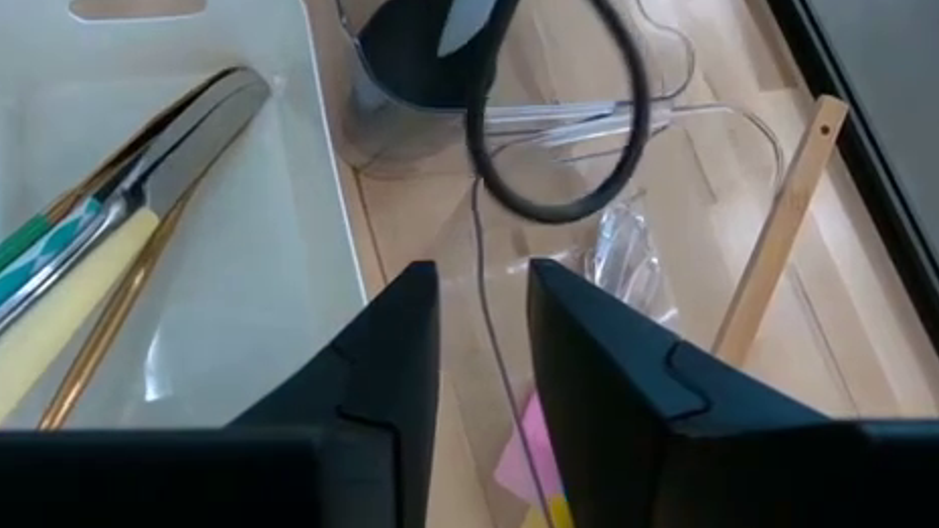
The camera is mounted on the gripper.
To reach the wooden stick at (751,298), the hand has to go right.
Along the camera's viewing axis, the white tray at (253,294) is 13 in out.
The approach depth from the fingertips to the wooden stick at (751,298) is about 7 in.
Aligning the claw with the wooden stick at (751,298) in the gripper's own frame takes 6 in right and 4 in down.
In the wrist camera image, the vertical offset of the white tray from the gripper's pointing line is 4 in down.
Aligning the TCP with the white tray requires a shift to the left.
